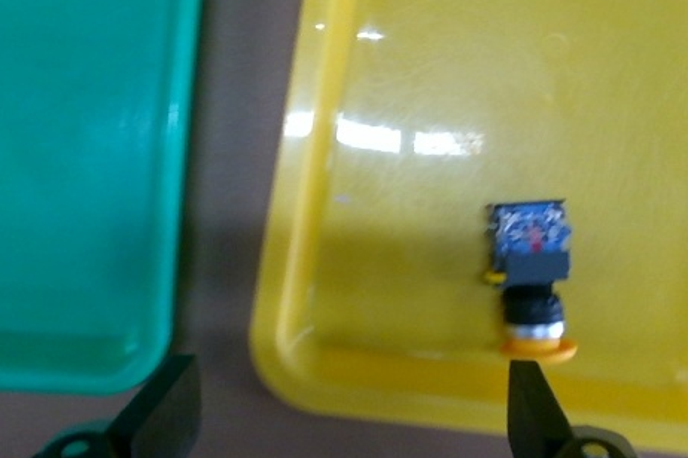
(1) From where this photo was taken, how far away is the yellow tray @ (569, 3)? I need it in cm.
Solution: 31 cm.
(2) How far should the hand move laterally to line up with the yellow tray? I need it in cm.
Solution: 11 cm to the right.
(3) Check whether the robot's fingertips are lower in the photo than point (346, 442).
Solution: No.
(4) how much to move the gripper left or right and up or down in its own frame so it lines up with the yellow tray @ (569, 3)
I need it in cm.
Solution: 11 cm to the right, 13 cm up.
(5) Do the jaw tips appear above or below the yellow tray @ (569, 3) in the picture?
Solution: Below.
